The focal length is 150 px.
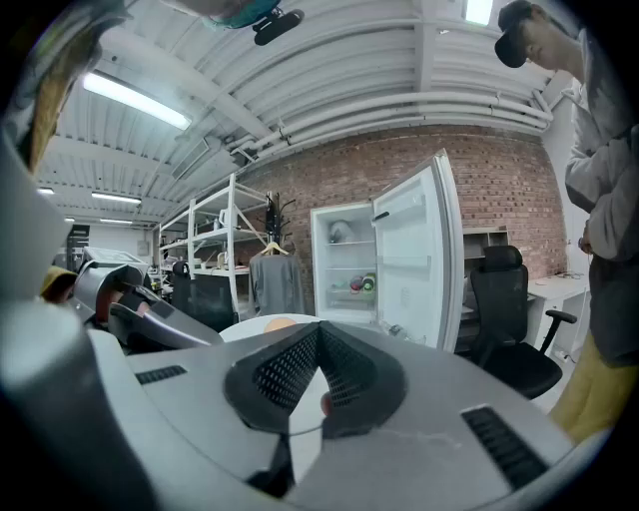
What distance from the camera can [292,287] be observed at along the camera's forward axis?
1.29m

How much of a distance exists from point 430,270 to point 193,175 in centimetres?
328.6

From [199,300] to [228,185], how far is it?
189.4 cm

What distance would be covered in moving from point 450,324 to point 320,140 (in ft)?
6.93

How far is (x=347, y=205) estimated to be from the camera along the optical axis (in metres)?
1.00

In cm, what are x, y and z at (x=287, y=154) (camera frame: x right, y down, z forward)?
(-45.3, -135.0, 183.7)

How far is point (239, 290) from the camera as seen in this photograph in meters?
2.14

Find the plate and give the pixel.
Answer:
[279, 323]

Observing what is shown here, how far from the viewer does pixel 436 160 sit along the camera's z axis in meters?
0.41

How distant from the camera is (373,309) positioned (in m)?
1.05

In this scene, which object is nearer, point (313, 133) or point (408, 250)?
point (408, 250)

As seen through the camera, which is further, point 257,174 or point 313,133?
point 257,174

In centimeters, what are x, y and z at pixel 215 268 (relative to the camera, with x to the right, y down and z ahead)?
(-120.5, 19.0, 152.9)

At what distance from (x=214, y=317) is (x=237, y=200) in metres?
1.34

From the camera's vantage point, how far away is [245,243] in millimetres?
2141

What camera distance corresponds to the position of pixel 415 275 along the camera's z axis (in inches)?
21.96

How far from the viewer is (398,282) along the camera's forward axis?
676mm

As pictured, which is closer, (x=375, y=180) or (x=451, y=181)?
(x=451, y=181)
